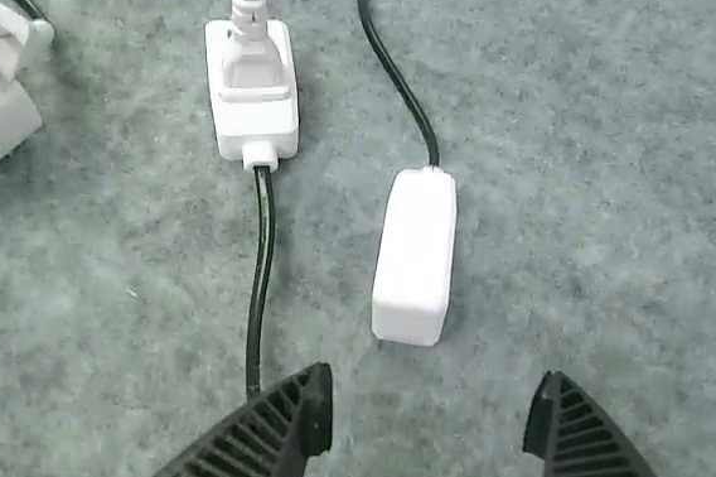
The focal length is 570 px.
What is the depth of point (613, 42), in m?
0.261
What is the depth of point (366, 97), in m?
0.227
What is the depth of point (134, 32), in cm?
22.6
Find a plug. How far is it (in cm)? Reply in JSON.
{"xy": [250, 52], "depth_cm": 17.8}
